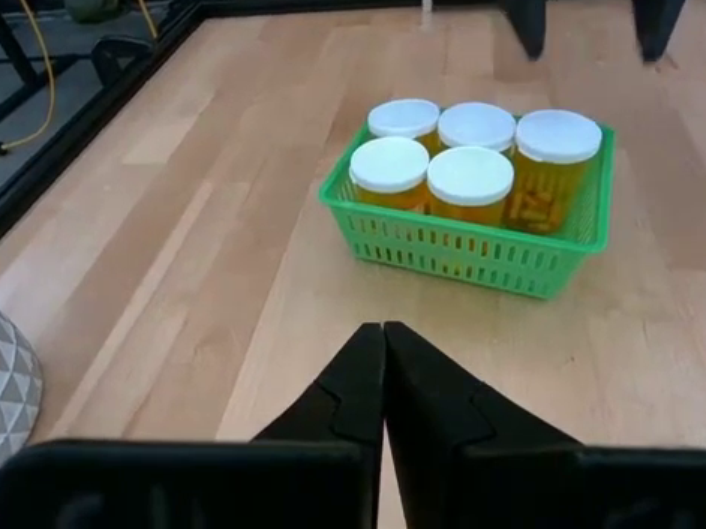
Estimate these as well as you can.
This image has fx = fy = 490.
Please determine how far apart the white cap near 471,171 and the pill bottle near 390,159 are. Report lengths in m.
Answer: about 0.046 metres
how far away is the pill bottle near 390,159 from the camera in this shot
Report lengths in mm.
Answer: about 278 millimetres
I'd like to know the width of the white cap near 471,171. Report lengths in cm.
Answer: about 4.4 centimetres
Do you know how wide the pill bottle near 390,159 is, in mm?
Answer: about 42 millimetres
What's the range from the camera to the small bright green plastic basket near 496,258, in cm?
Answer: about 25.9 centimetres
